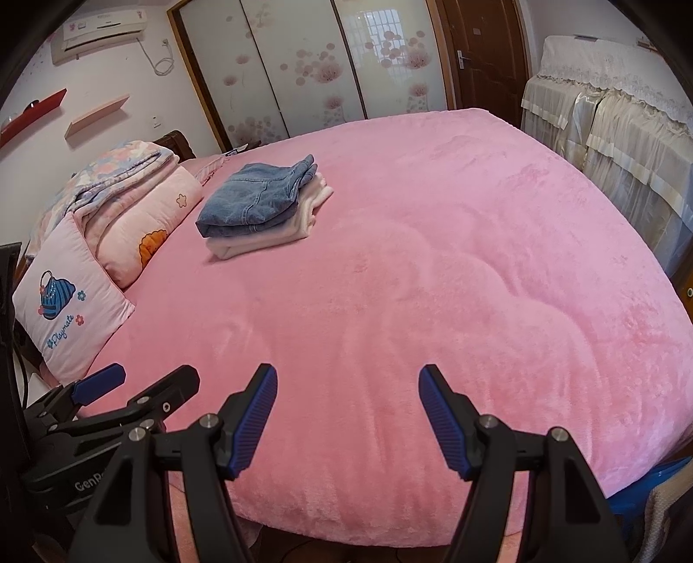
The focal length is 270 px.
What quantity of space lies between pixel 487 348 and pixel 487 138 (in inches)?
34.54

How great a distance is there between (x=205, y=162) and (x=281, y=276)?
56.56 inches

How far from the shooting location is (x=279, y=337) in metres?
0.388

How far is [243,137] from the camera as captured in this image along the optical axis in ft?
6.747

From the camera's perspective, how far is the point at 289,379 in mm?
337

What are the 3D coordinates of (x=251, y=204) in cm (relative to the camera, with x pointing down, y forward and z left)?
(-21.0, 54.9, 22.1)

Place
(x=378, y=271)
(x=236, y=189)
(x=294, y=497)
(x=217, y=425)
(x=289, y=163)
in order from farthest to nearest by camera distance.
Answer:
(x=289, y=163)
(x=236, y=189)
(x=378, y=271)
(x=294, y=497)
(x=217, y=425)

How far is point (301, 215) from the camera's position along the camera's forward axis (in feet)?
1.830

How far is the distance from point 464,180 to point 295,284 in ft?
1.581

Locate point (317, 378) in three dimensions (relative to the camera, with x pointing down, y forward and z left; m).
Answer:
(0.103, 0.328, 0.040)

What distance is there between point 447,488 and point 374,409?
0.402 feet

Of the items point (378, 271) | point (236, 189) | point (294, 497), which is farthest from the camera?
point (236, 189)

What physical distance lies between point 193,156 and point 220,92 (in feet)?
2.667

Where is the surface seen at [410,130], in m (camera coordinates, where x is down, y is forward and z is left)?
(-0.738, 0.988, -0.272)

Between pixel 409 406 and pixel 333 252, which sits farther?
pixel 333 252

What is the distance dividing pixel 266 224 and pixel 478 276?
42.7 centimetres

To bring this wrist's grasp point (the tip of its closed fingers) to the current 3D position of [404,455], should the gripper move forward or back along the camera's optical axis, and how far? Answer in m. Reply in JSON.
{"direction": "forward", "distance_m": 0.109}

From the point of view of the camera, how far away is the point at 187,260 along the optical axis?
2.136 feet

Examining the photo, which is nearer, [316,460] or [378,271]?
[316,460]

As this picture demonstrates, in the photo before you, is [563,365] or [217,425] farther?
[563,365]

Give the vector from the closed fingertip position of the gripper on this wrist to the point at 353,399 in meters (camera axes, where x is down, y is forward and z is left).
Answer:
(0.083, 0.169, -0.004)

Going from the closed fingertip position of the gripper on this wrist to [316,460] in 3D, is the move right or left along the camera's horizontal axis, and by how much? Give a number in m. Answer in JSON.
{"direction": "left", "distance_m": 0.038}

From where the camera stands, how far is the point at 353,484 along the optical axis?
230 millimetres

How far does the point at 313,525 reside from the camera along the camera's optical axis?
0.211 meters

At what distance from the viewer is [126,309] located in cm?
55.2

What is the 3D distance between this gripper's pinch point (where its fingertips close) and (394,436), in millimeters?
175

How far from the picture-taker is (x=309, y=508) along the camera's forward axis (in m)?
0.221
